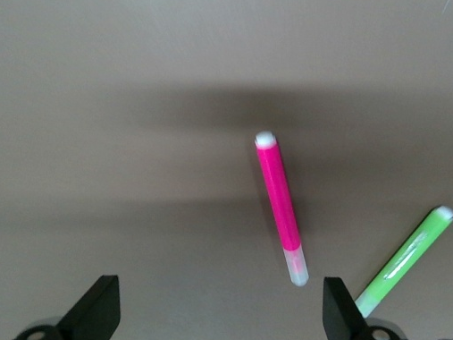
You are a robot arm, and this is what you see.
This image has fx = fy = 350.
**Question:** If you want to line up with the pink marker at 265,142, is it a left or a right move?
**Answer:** Right.

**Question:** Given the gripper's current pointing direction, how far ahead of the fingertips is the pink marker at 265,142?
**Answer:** 0.102 m.

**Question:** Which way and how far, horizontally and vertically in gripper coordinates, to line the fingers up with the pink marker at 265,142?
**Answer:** Right: 0.026 m, up: 0.061 m.

